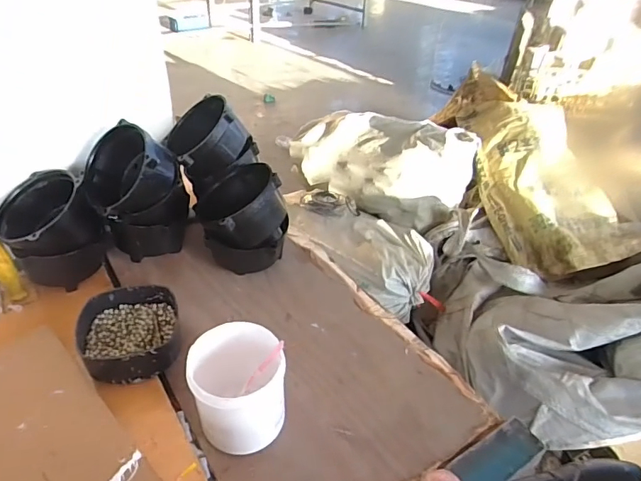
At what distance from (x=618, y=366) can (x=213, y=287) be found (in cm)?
115.8

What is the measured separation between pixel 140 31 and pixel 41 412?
0.563 m

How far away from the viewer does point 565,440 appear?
1.206m

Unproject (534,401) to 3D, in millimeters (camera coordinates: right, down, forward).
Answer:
(532, 401, 1185)

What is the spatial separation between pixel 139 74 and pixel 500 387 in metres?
1.139

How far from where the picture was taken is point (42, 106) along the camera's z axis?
66.7cm

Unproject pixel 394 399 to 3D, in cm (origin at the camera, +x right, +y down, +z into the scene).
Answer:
(8.5, 18.6, 54.0)

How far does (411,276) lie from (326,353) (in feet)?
2.868

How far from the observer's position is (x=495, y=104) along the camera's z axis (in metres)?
1.781

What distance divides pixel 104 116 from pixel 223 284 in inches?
12.76

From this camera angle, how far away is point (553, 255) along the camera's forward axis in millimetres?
1495

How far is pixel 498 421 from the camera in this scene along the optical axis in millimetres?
523

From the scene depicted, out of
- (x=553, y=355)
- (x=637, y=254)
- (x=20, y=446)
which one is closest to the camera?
(x=20, y=446)

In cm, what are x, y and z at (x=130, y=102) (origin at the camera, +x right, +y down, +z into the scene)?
(-30.1, -21.9, 70.3)

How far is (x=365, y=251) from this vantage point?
145.9cm

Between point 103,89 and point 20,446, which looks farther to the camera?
point 103,89

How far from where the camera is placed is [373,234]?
157.0 cm

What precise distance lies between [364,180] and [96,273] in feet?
3.897

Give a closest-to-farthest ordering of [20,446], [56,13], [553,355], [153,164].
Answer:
[20,446]
[153,164]
[56,13]
[553,355]

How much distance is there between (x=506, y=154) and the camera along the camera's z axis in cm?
163.8

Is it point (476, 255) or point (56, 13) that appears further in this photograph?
point (476, 255)

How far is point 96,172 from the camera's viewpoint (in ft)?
2.144

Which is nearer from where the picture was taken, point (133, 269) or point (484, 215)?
point (133, 269)
